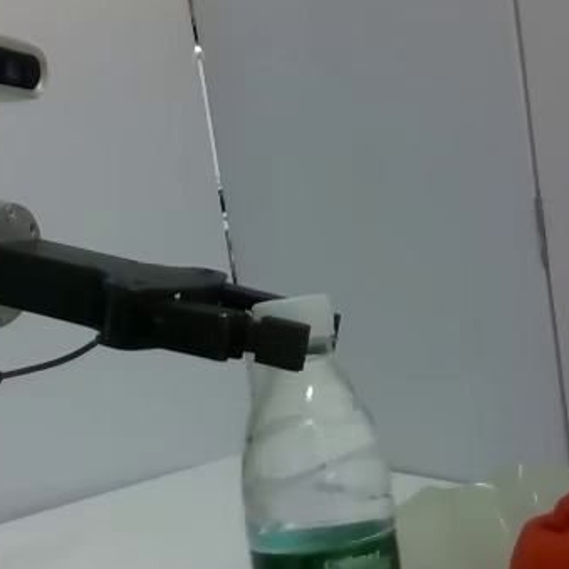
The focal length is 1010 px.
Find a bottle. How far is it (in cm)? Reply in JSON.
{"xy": [314, 470], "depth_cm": 37.7}
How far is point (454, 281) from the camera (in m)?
0.754
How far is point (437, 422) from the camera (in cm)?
80.6
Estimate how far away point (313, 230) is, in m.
0.888
